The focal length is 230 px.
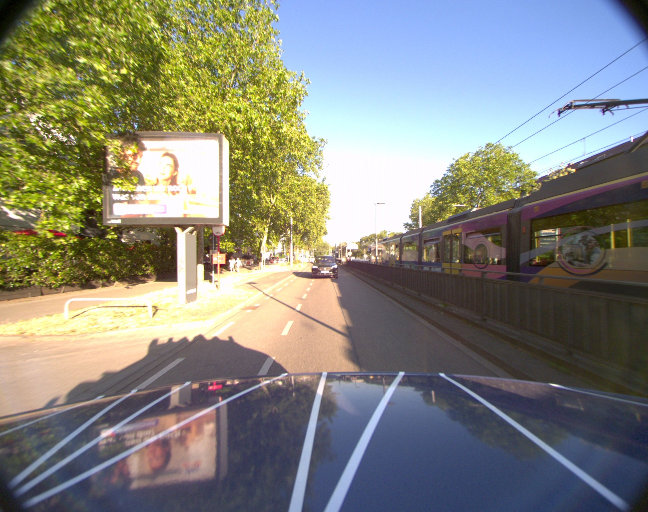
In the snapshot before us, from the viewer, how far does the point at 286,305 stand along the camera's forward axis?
789 cm

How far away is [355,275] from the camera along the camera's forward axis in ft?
58.3

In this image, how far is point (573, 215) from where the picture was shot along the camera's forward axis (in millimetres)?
5022

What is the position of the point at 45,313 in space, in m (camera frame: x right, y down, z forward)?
(-8.35, 1.64, 6.79)

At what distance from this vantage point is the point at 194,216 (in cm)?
703

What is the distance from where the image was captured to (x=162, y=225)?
684cm

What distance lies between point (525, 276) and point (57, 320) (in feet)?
40.5

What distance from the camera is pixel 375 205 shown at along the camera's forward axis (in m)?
13.4

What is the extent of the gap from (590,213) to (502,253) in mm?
2450

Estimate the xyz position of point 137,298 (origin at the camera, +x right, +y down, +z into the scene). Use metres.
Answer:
(-7.34, 1.58, 8.91)

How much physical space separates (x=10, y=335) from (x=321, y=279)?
13.5 meters

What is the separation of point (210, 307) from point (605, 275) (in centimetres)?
966

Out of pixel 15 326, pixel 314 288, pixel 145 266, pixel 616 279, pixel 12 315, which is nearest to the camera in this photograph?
pixel 616 279

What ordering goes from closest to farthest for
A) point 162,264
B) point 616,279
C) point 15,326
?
point 616,279
point 15,326
point 162,264

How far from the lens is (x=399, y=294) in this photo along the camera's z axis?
8300mm

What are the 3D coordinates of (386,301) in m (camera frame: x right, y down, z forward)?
(2.19, 1.53, 8.11)

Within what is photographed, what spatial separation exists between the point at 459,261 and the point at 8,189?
14.0 metres

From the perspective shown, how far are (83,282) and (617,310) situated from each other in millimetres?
17860

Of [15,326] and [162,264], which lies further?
[162,264]

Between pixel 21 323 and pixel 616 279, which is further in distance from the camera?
pixel 21 323

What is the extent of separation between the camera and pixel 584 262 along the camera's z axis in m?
4.78

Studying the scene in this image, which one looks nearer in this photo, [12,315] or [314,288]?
[12,315]

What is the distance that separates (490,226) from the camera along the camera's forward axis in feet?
24.9
